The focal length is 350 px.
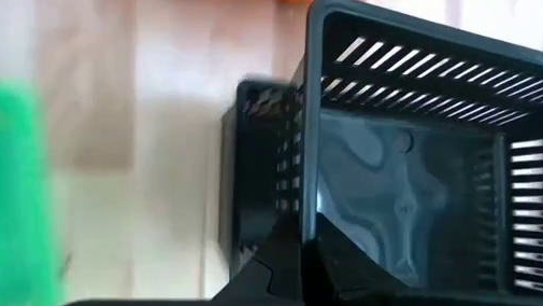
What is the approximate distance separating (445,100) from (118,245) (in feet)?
0.63

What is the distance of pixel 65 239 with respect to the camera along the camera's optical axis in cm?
18.0

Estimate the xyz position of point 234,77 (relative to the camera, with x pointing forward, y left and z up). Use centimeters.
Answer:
(23.0, 2.4, 5.0)

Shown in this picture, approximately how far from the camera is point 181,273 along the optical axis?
0.22 m

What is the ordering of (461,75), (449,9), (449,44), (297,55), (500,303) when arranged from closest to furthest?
(500,303) → (449,44) → (461,75) → (297,55) → (449,9)

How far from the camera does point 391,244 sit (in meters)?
0.18

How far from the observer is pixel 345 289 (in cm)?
6.1

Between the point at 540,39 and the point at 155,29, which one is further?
the point at 540,39

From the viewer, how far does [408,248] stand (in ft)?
0.59

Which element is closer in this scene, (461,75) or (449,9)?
(461,75)

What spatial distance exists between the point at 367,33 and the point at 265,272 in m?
0.09

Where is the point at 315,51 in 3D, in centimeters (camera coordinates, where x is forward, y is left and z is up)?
(10.5, -1.3, 3.0)

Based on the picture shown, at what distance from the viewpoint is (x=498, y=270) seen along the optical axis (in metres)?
0.20

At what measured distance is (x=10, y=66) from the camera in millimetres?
164

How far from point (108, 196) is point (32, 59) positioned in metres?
0.08

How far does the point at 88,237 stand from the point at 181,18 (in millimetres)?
138

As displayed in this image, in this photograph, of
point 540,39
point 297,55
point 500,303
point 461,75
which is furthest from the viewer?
point 540,39

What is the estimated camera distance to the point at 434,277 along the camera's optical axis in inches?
7.19

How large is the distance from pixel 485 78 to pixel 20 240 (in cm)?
23.4

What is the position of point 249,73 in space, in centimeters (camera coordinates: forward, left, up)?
(23.6, 1.5, 5.3)

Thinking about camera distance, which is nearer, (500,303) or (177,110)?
(500,303)

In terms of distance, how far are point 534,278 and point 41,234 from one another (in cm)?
26.8

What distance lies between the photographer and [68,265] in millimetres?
182
